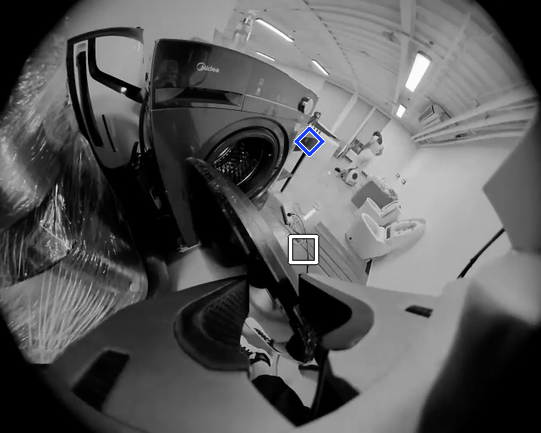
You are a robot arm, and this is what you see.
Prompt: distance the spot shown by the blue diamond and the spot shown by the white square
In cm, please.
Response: 96.7cm.

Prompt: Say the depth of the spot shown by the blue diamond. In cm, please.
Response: 105.5cm.

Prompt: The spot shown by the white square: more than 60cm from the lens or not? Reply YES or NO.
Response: YES.

